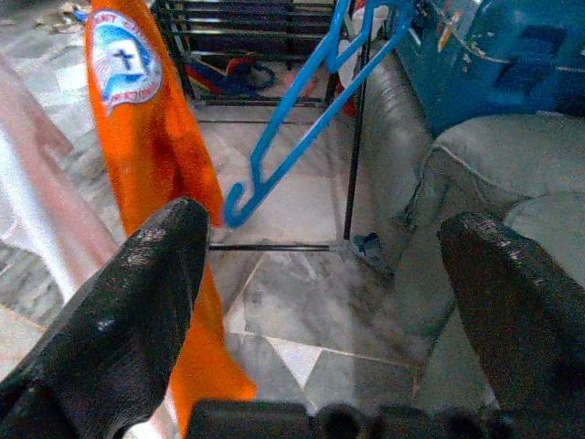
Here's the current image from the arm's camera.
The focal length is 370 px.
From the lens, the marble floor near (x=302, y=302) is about 94cm away.
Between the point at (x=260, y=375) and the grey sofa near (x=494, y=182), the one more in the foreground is the grey sofa near (x=494, y=182).
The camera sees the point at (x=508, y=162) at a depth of 50cm.
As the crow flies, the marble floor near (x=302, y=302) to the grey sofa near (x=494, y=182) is 58cm.
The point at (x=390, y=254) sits 84cm from the camera.
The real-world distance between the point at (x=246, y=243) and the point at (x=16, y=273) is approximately 61cm.
